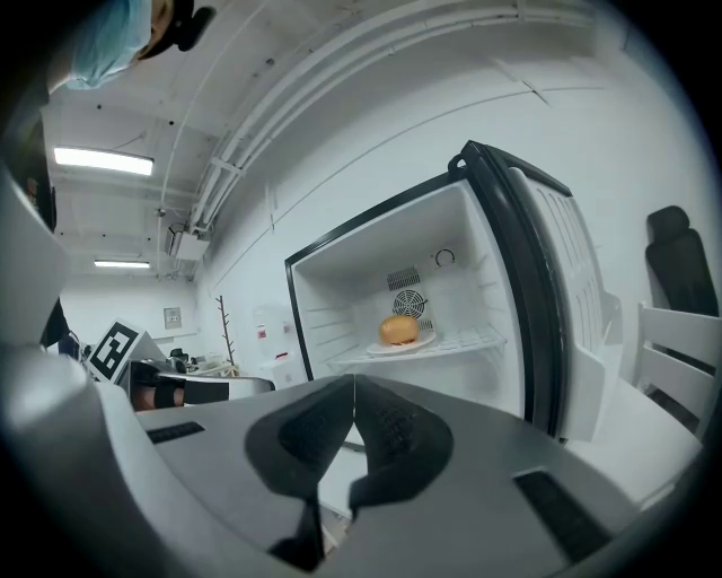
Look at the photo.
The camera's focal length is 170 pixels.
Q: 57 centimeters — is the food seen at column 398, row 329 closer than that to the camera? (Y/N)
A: Y
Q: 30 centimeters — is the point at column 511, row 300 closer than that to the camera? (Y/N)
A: Y
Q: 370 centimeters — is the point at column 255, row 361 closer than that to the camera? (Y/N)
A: Y
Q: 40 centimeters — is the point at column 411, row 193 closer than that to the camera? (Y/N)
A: Y
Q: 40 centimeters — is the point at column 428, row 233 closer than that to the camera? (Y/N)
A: Y
